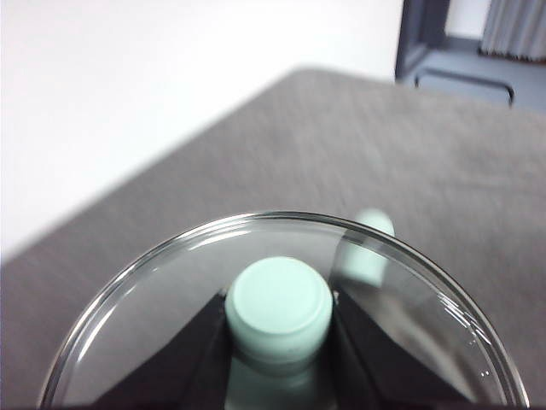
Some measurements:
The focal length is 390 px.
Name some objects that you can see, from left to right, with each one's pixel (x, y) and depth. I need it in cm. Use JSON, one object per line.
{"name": "light green plastic object", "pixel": [279, 308], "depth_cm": 10.3}
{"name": "light green plastic object", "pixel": [357, 262], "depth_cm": 18.9}

